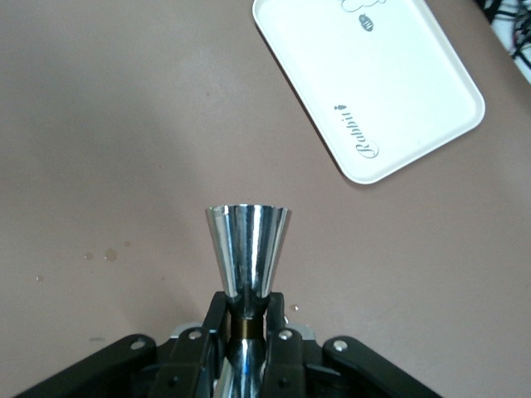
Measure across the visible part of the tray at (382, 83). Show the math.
Actual size ≈ 22.2 cm
Edge pixels: (301, 100), (436, 22)
Size in the image = √((436 − 301)² + (100 − 22)²) = 156 px
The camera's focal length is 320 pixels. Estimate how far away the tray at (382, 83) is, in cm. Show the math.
Distance = focal length × actual size / size in the image = 320 × 22.2 / 156 = 45.5 cm
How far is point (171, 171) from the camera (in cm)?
42.8
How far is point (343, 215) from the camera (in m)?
0.426
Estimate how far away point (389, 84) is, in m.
0.441
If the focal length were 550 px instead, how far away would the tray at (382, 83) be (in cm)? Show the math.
Distance = focal length × actual size / size in the image = 550 × 22.2 / 156 = 78.3 cm
